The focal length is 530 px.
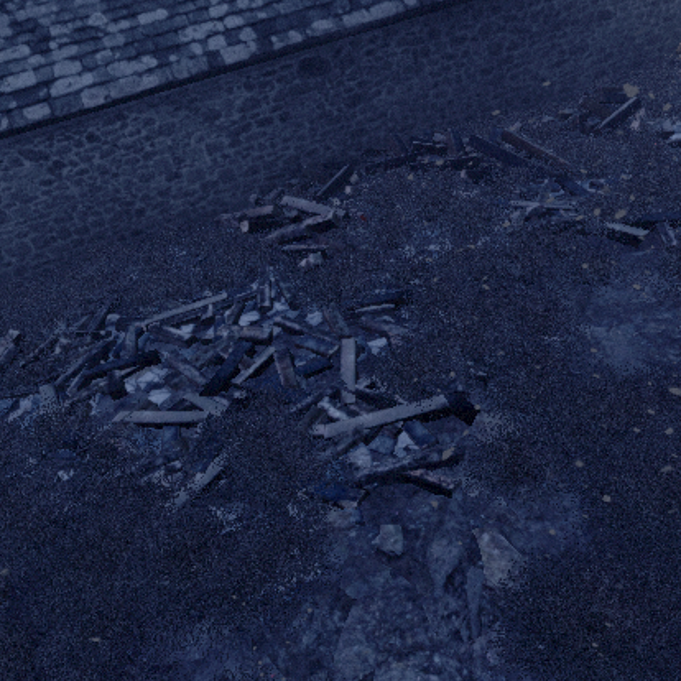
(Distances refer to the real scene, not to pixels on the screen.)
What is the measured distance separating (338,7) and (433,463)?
958 centimetres

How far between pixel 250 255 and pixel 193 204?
289cm

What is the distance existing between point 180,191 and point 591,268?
26.9ft

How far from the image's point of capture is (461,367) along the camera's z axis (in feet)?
20.9

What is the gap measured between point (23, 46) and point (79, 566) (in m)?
9.59

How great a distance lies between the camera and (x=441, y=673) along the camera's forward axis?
151 inches

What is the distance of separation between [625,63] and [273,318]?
1151cm

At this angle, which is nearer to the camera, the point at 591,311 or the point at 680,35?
the point at 591,311

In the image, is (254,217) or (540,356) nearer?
(540,356)

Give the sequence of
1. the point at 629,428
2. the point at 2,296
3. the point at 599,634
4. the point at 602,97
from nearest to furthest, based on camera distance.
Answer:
the point at 599,634 → the point at 629,428 → the point at 2,296 → the point at 602,97

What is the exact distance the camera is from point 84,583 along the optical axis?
4.66 metres

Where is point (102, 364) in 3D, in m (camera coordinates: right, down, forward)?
(-3.61, 0.41, 8.11)

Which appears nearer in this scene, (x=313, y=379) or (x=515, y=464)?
(x=515, y=464)

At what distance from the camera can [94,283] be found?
9.87 metres

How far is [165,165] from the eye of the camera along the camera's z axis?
36.5 feet

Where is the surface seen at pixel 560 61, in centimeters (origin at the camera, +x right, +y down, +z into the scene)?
(515, -641, 1295)

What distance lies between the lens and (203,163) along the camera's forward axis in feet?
37.3

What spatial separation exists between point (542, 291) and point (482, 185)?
395 centimetres

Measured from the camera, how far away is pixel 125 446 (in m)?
6.51

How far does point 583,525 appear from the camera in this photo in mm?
4591

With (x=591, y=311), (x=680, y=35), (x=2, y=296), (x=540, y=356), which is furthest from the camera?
(x=680, y=35)

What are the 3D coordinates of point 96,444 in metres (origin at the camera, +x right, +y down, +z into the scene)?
(-3.07, 1.35, 6.59)

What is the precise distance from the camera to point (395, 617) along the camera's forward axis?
4.27 metres
